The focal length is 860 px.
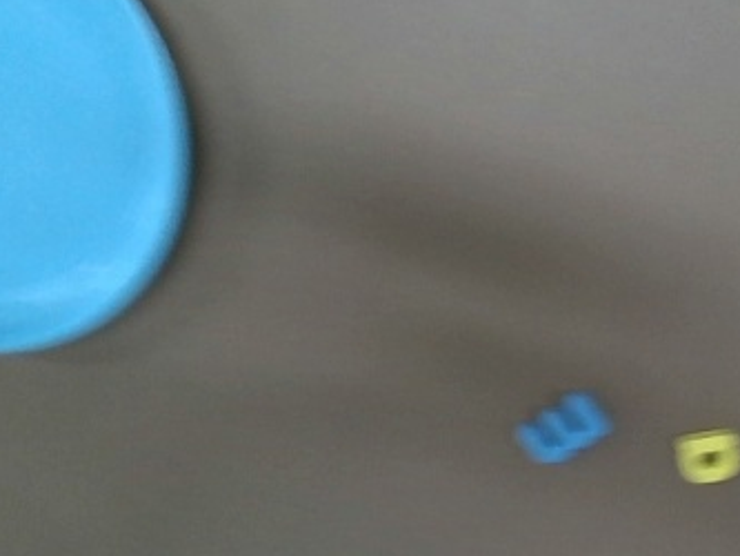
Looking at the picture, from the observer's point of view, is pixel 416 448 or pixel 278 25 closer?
pixel 278 25

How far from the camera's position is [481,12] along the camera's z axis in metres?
0.36

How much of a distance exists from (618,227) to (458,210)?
0.07m

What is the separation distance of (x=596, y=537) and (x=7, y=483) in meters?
0.30

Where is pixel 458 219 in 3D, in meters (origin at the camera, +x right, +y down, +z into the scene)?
(0.041, -0.026, 0.389)

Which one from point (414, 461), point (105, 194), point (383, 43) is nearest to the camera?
point (383, 43)

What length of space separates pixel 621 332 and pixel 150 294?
0.22 m

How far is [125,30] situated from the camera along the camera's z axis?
0.37 metres

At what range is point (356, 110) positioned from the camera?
1.252 ft

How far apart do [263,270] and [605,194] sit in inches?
6.29

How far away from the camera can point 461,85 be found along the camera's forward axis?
372 mm

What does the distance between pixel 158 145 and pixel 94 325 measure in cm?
8.5

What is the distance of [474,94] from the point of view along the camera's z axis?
373mm

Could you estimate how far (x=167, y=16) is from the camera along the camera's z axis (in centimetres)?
38.2

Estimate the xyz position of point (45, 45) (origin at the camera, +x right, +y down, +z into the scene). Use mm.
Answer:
(-136, -98, 387)

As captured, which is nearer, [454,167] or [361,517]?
[454,167]

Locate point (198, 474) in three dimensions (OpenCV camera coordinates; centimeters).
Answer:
(-8.5, 9.9, 44.2)

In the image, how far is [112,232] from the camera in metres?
0.40

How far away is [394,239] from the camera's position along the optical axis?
39.5 cm

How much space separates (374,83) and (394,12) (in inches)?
1.20

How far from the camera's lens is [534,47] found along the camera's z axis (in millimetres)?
364

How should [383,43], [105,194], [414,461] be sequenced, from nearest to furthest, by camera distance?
[383,43], [105,194], [414,461]

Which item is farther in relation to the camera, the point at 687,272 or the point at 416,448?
the point at 416,448
